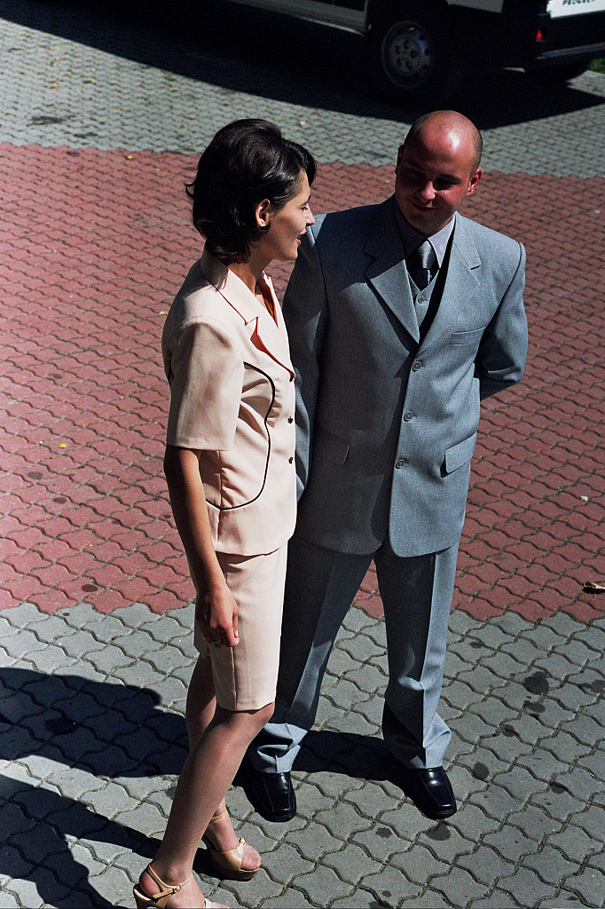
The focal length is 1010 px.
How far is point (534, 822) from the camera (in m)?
3.38
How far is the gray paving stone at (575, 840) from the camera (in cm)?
330.7
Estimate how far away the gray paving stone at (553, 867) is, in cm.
322.7
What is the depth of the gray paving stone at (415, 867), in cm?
319.7
